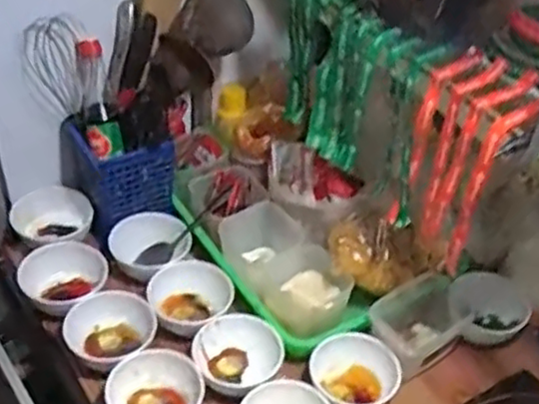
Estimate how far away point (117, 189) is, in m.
0.81
